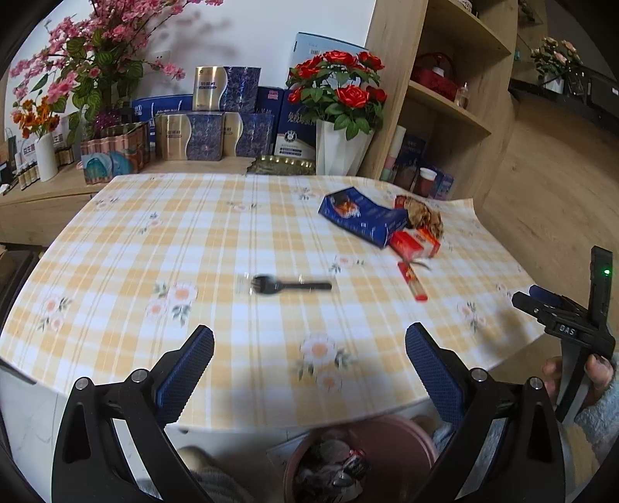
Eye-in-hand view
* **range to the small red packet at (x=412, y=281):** 0.362m
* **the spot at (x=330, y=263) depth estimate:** 0.359m
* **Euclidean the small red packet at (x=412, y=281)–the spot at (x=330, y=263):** 0.140m
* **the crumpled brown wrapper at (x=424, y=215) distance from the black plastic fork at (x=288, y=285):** 0.332m
